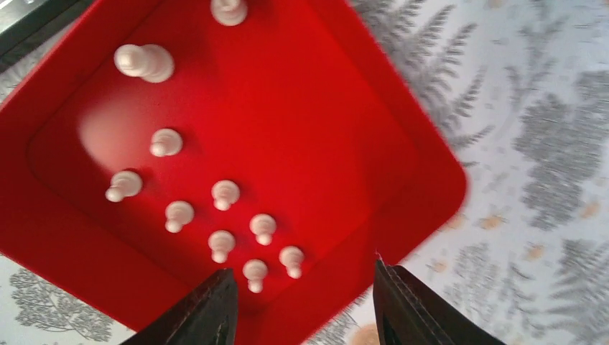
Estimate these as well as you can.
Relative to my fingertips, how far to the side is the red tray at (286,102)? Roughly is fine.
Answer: 17 mm to the left.
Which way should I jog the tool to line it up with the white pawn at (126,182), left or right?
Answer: Left.
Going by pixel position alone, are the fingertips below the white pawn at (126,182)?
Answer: Yes.
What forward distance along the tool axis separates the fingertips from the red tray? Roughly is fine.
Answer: Around 115 mm.
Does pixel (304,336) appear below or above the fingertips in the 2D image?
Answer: Below.
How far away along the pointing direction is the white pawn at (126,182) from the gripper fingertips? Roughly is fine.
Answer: Around 84 mm.
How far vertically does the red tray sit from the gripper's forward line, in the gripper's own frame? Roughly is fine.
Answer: 31 mm up.
